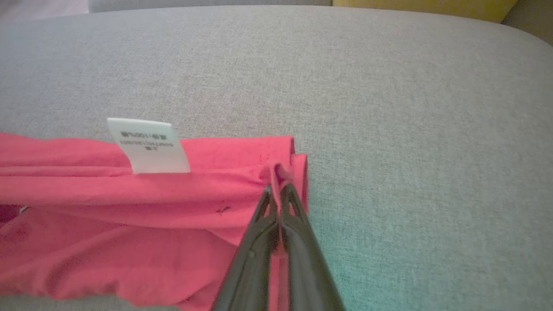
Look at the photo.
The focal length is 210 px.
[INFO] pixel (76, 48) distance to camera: 10 inches
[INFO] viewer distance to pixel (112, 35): 10 inches
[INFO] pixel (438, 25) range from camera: 10 inches
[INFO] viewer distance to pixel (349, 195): 6 inches
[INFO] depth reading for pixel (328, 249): 5 inches
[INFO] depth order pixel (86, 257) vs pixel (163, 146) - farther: pixel (86, 257)
